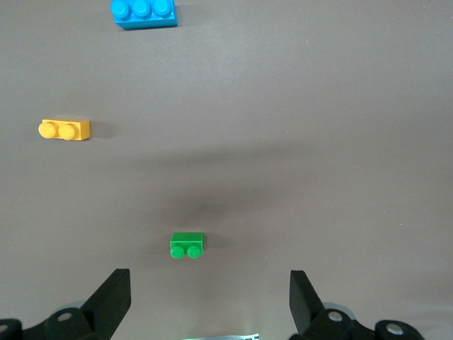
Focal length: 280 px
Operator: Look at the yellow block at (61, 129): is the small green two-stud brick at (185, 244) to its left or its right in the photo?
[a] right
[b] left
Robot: [a]
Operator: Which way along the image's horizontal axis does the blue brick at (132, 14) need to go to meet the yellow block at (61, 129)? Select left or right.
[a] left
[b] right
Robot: [a]
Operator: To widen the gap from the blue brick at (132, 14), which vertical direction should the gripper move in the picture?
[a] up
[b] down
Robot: [b]
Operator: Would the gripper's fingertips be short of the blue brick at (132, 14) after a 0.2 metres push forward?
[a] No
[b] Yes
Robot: [b]
